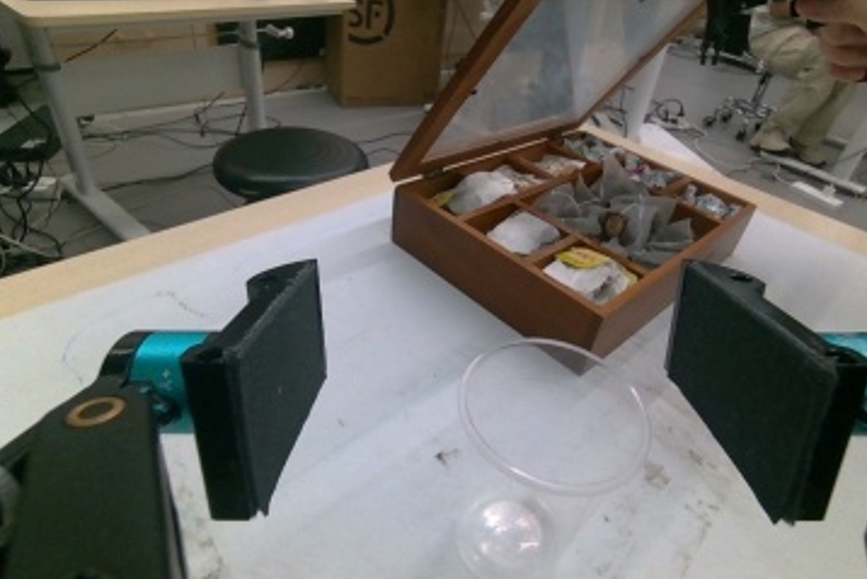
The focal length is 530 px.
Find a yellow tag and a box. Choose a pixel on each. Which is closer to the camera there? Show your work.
Yellow tag: at (580, 258), depth ≈ 35.6 cm
Box: at (383, 39), depth ≈ 250.0 cm
Comparison: 35.6 < 250.0
Closer: yellow tag
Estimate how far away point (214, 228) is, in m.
0.442
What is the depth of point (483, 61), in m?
0.315
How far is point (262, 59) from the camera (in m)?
2.518
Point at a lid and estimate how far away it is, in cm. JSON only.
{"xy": [558, 52], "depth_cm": 36.7}
